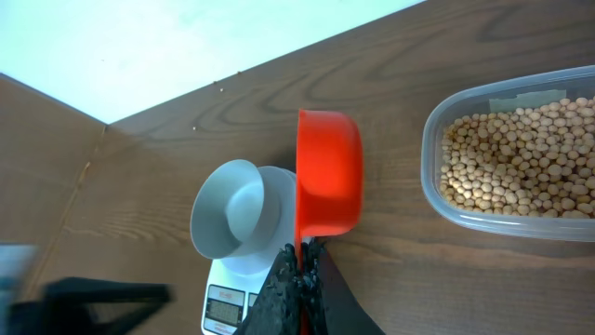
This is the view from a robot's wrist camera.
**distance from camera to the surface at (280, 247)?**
34.1 cm

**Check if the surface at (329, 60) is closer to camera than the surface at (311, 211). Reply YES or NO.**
NO

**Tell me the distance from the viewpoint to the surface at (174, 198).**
57.1 cm

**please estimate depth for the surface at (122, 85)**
73.5 cm

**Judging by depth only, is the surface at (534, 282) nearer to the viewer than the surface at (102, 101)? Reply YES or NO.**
YES

